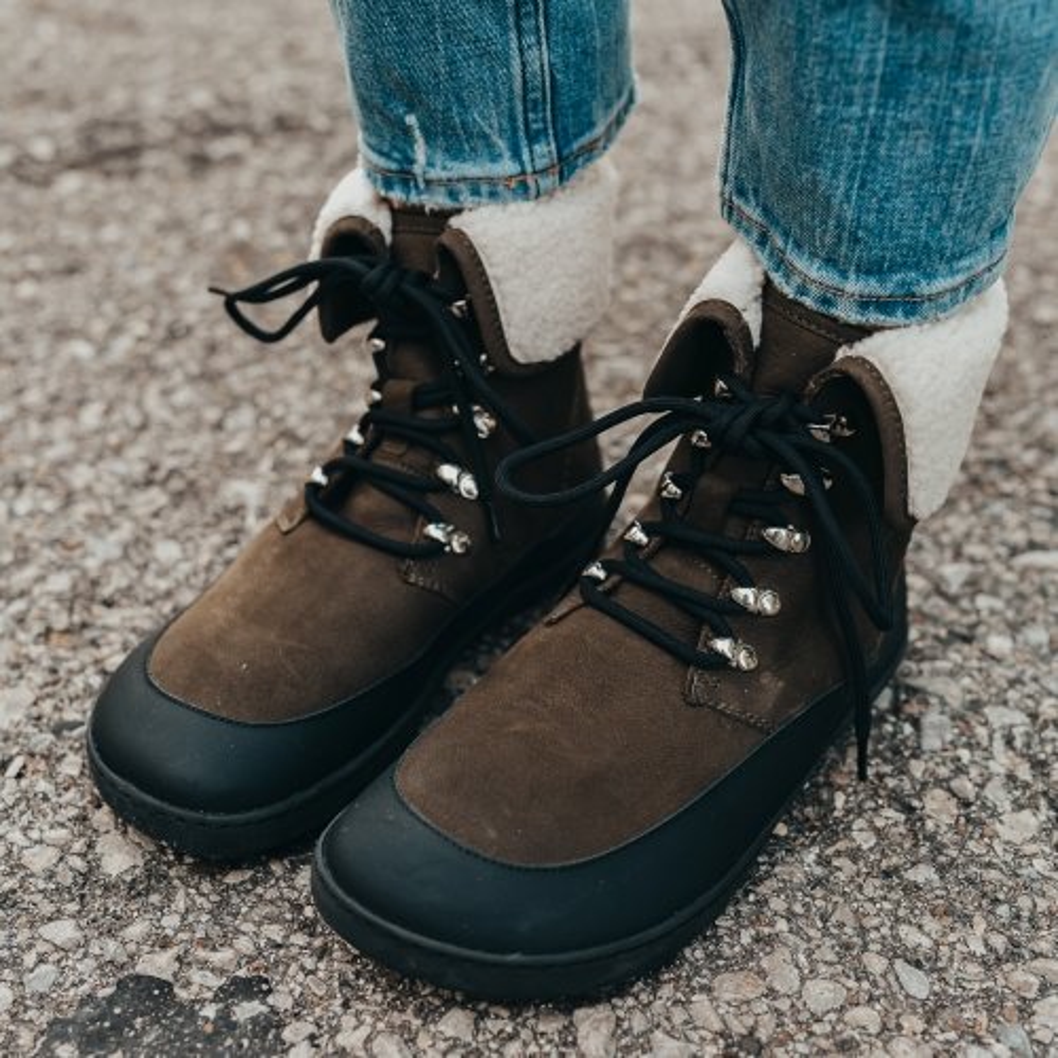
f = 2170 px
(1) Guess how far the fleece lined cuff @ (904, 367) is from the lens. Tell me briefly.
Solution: Looks like 62.3 cm.
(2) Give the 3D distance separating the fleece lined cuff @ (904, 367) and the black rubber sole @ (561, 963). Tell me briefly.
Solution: Roughly 19.8 cm.
